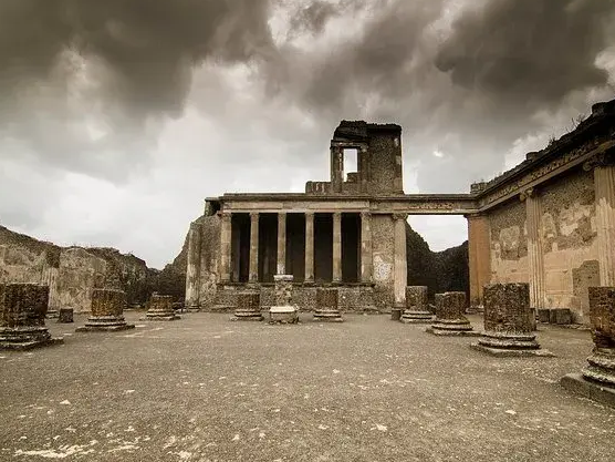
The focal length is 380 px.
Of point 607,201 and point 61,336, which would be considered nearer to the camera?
point 61,336

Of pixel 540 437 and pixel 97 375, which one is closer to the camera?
pixel 540 437

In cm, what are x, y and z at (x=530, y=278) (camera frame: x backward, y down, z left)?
(-1347, 172, -804)

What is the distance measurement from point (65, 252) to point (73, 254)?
1.02 ft

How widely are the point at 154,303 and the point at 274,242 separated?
12.1 metres

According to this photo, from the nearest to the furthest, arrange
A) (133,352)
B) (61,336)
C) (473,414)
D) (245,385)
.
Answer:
(473,414)
(245,385)
(133,352)
(61,336)

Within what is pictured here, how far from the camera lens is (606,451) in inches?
86.7

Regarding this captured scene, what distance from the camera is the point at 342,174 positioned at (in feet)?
76.2

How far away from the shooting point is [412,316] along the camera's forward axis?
11.6 metres

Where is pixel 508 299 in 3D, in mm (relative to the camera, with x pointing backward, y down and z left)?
(-5961, 1095, -3203)

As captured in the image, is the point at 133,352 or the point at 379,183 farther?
the point at 379,183

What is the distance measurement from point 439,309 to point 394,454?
22.5ft

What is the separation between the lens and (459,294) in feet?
27.8

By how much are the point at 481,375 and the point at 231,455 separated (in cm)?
320

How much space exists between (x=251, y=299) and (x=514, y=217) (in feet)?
37.0

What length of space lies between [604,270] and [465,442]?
10.2 m

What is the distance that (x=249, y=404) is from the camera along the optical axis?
3092 mm

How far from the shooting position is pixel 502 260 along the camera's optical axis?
16.4 metres

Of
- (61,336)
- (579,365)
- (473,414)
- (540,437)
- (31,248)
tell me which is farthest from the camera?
(31,248)

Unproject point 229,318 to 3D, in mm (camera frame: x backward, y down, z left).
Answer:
(-13495, 3109, 2762)

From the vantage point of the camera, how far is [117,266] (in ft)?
61.4

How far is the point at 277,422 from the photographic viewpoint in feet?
8.78

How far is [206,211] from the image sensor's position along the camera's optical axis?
22005 mm
